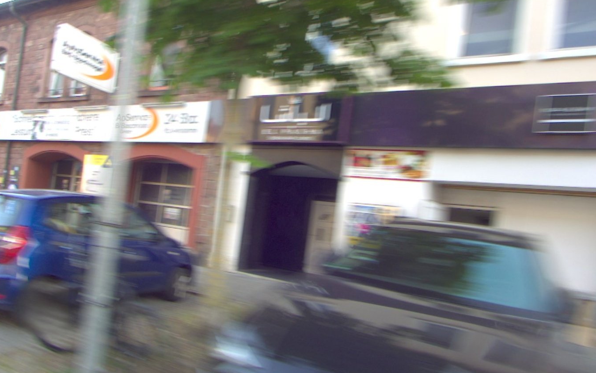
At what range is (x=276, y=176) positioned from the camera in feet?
41.1

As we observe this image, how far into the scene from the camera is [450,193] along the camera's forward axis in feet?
29.5

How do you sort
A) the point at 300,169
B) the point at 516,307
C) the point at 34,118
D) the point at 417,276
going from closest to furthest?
1. the point at 516,307
2. the point at 417,276
3. the point at 300,169
4. the point at 34,118

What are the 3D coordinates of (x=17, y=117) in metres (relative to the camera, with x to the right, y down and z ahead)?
(-9.86, -2.36, 14.76)

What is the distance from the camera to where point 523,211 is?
27.5 ft

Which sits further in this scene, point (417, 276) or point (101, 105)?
point (101, 105)

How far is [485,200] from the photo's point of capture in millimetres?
8692

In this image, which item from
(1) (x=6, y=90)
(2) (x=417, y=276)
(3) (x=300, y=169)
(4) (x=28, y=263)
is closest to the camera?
(4) (x=28, y=263)

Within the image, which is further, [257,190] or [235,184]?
[257,190]

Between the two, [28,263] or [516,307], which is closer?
[516,307]

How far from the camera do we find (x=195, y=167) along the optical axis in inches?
434

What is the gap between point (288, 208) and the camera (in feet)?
40.0

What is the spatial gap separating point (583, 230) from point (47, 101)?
49.7 feet

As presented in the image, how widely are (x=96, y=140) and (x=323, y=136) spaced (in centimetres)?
732

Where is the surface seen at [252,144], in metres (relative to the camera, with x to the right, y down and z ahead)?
(-1.06, -0.92, 10.01)

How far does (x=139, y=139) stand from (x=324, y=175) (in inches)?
202

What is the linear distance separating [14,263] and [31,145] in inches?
475

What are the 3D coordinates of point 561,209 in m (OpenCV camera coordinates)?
(4.61, 0.41, 8.12)

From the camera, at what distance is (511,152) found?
792cm

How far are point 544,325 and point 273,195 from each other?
10089 millimetres

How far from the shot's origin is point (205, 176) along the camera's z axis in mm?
10850

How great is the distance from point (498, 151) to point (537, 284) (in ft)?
17.8

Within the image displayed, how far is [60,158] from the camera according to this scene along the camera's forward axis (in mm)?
14787
